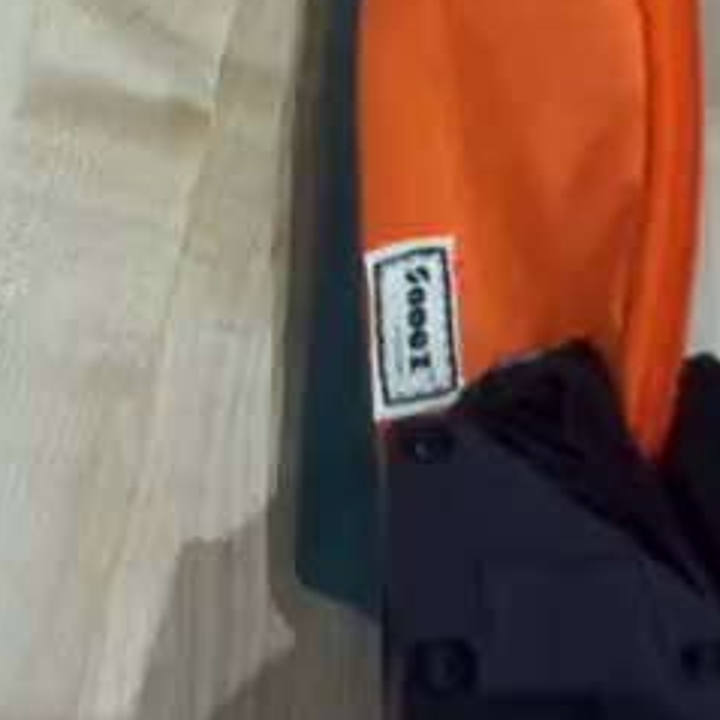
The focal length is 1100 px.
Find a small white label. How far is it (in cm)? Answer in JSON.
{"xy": [411, 269], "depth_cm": 20.2}
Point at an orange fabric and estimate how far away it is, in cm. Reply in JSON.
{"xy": [531, 70], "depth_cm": 20.0}
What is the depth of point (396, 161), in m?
0.209
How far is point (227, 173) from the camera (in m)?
0.281
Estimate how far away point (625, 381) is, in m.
0.177
